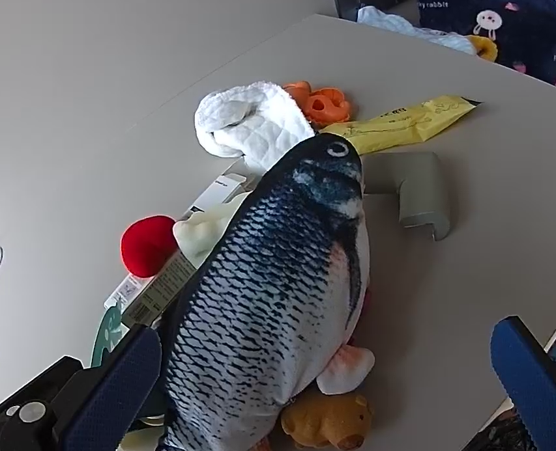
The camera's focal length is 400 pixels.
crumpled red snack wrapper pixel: Not in this picture.
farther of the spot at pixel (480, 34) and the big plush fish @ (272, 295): The spot at pixel (480, 34).
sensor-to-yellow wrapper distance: 0.31 m.
